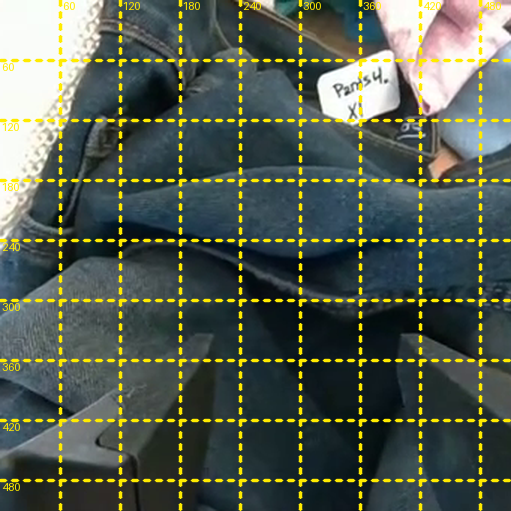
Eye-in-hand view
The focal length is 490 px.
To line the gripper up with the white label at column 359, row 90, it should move 42 millimeters to the right and 60 millimeters up.
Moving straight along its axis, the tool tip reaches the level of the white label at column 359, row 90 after 213 millimeters.
